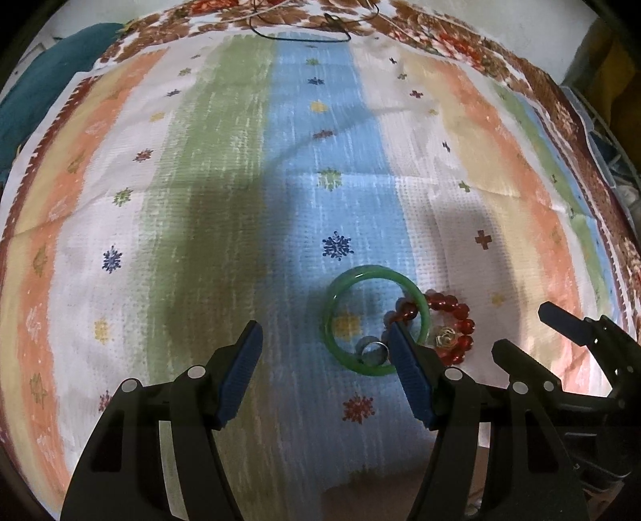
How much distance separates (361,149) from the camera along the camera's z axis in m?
0.213

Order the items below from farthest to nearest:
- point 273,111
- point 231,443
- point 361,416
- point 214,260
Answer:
1. point 273,111
2. point 214,260
3. point 361,416
4. point 231,443

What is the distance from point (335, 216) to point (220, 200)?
0.093 m

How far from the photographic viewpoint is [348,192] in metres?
0.196

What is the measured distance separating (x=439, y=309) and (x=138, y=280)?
0.230 m

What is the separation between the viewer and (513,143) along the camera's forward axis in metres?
0.294

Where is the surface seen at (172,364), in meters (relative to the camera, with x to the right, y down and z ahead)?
(-0.102, 0.066, 0.132)

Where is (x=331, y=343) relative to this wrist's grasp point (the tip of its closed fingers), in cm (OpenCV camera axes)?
(0.5, 1.7, 2.6)

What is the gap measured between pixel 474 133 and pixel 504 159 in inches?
2.29

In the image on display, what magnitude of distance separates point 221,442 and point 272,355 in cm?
7.2

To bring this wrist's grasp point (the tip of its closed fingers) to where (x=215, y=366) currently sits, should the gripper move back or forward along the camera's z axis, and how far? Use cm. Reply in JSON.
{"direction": "back", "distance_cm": 5.0}

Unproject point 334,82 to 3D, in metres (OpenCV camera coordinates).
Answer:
(0.012, -0.234, 0.254)

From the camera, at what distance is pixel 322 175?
0.197 meters

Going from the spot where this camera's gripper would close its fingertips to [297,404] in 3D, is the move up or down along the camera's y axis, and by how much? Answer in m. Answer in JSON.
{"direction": "down", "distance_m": 0.054}

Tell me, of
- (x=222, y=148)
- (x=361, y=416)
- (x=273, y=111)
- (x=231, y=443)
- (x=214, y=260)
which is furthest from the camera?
(x=273, y=111)

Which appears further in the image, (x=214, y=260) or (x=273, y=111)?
(x=273, y=111)

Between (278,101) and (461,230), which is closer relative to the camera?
(461,230)

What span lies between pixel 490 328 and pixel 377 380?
11.3 cm

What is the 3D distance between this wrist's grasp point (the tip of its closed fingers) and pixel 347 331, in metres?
0.037

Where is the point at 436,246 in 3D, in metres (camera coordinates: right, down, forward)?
(0.093, -0.015, 0.190)

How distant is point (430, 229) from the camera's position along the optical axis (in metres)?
0.195

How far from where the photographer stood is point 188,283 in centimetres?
15.3

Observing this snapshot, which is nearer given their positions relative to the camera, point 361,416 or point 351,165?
point 361,416

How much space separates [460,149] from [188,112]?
1.055 feet

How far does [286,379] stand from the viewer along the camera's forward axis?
0.143 metres

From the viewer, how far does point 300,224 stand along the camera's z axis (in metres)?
0.182

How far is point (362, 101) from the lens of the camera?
24.6 cm
